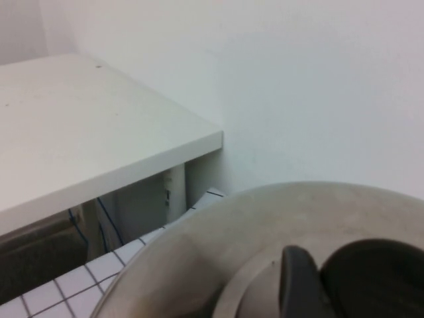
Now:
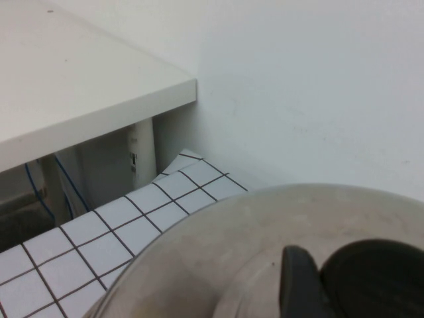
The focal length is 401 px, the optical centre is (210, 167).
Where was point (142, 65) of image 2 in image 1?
[177, 118]
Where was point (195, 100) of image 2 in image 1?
[221, 147]
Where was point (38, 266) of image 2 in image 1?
[98, 282]
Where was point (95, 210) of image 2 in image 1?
[140, 238]
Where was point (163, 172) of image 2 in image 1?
[192, 207]
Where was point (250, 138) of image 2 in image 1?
[266, 181]
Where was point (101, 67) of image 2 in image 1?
[145, 119]
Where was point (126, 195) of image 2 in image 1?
[164, 227]
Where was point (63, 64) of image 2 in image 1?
[113, 117]
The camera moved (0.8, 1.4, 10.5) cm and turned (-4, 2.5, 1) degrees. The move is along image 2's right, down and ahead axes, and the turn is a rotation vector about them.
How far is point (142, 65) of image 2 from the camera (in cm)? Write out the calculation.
In image 1: (177, 118)
Lens distortion: small
Corrected for the turn = (177, 118) rotated by (4, -2.5, -1) degrees = (158, 90)
Shift in y = 90 - 65 = 25 px
Pixels from centre = 90 - 167 = -77 px
Depth = (focal length · move down - pixels from centre · move ahead) / shift = (401 · 1.4 - (-77) · 10.5) / 25 = (561.4 - (-808.5)) / 25 = 1369.9 / 25 = 54.8 cm
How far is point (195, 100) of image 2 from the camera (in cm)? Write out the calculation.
In image 1: (221, 147)
Lens distortion: small
Corrected for the turn = (221, 147) rotated by (4, -2.5, -1) degrees = (203, 119)
Shift in y = 119 - 100 = 19 px
Pixels from centre = 119 - 167 = -48 px
Depth = (focal length · move down - pixels from centre · move ahead) / shift = (401 · 1.4 - (-48) · 10.5) / 19 = (561.4 - (-504)) / 19 = 1065.4 / 19 = 56.1 cm
